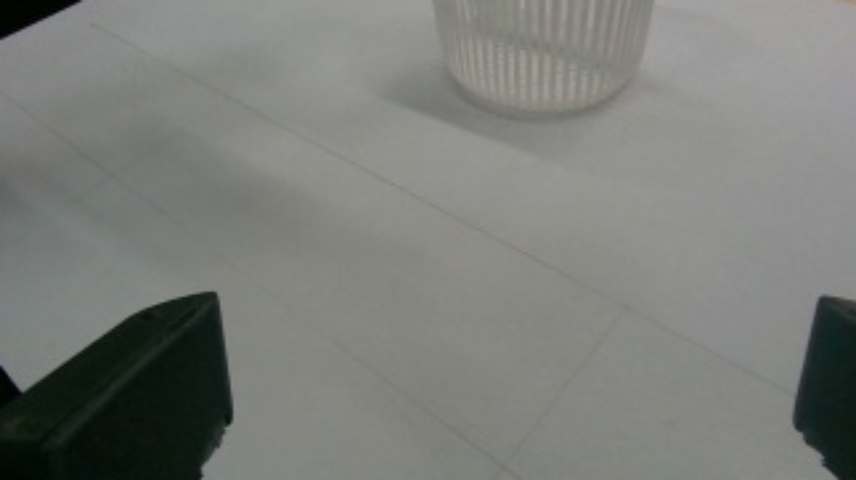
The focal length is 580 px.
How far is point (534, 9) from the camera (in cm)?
29.0
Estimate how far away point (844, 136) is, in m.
0.31
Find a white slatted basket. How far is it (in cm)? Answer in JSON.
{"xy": [541, 25], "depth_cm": 29.7}
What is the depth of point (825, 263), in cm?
26.4
